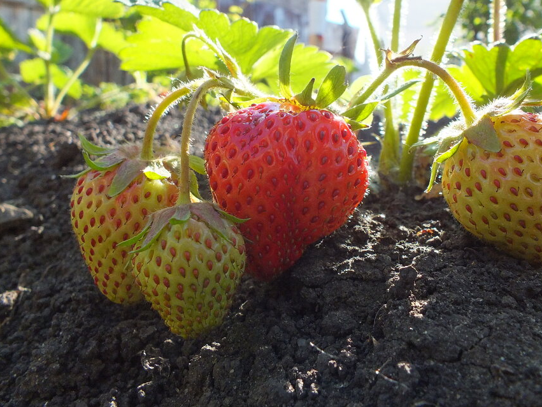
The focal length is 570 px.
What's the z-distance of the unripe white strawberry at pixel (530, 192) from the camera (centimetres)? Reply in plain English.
Seen from the camera, the unripe white strawberry at pixel (530, 192) lies at a depth of 10.9cm.
